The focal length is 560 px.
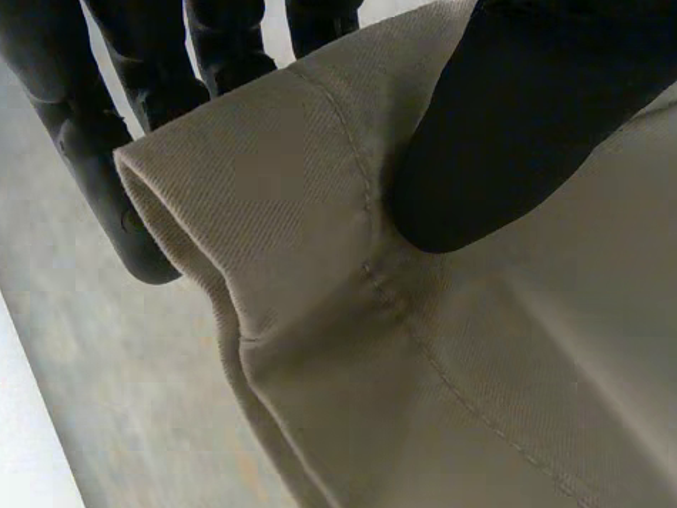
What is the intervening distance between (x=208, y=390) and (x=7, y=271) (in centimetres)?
39.6

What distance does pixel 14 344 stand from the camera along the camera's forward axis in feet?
2.71

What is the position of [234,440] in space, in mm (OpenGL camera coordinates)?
(-145, -259, -763)

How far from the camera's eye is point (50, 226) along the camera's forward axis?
2.910 ft

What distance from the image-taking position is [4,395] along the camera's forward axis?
0.75 m

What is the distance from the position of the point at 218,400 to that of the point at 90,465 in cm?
21.5

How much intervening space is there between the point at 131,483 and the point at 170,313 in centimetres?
24.7

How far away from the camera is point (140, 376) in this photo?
0.81 metres

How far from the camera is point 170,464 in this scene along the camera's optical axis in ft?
2.51

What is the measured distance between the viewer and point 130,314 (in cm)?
83.5

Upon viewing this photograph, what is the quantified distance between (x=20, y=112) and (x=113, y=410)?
21.51 inches

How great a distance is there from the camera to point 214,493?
74.5 cm

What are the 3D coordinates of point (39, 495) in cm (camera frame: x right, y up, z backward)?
(-40.0, -32.4, -71.0)

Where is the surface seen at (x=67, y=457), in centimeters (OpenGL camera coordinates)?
(-40.1, -30.1, -79.2)

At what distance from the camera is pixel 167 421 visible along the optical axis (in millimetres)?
783

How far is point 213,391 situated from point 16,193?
0.48 m

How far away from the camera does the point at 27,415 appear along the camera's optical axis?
771 millimetres
